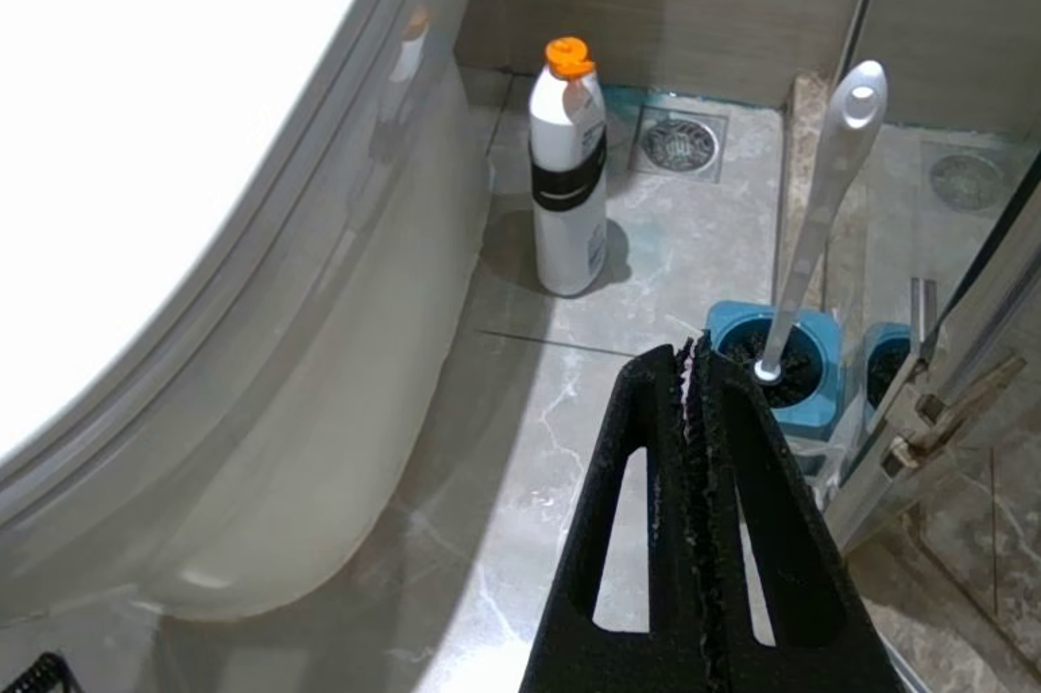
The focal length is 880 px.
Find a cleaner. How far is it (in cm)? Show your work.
Location: (571, 150)
Opposite edges: (532, 167), (605, 165)
Size in the image = √((605 − 532)² + (167 − 165)²) = 73 px
Physical size ≈ 6.0 cm
Depth = focal length × physical size ÷ size in the image = 880 × 6.0 ÷ 73 = 72.3 cm
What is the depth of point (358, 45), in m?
0.415
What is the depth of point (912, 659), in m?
0.627
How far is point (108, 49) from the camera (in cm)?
39.1
